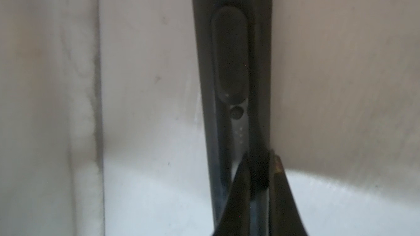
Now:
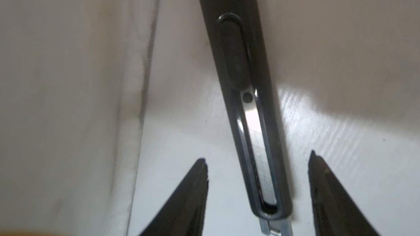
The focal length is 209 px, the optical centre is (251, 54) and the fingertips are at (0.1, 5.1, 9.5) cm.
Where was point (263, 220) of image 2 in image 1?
out of view
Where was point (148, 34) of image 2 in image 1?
[92, 70]
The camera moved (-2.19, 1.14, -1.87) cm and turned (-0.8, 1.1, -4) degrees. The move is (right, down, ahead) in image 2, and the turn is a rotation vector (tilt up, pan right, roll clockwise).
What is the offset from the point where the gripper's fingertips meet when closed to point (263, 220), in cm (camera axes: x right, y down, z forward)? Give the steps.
Same point in image 1: out of view, so can't triangulate
Estimated depth ~ 13.3 cm
Right of the camera ~ 0.8 cm
Down from the camera ~ 9.8 cm
From the fingertips = (right, down, depth) - fingertips = (0.8, 9.8, 13.3) - (0.1, 5.1, 9.5) = (0.7, 4.7, 3.8) cm
Between the fingers? no
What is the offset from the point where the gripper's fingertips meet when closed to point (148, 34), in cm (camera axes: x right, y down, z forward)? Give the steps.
Same point in image 1: (92, 70)
Lens distortion: small
With the camera's turn undone = (92, 70) rotated by (0.8, -1.1, 4) degrees = (85, 56)
Parallax in x = 85 - 148 = -63 px
Pixels from centre = 85 - 251 = -166 px
Depth = (focal length * move right - pixels from centre * move ahead) / parallax = (209 * (-2.19) - (-166) * (-1.87)) / (-63) = (-457.71 - 310.42) / (-63) = -768.13 / (-63) = 12.2 cm
Right of the camera = (x - centre x) * depth / focal length = (148 - 251) * 12.2 / 209 = -6.0 cm
Down from the camera = (y - centre y) * depth / focal length = (34 - 54) * 12.2 / 209 = -1.2 cm
From the fingertips = (right, down, depth) - fingertips = (-6.0, -1.2, 12.2) - (0.1, 5.1, 9.5) = (-6.1, -6.3, 2.7) cm
Between the fingers? no
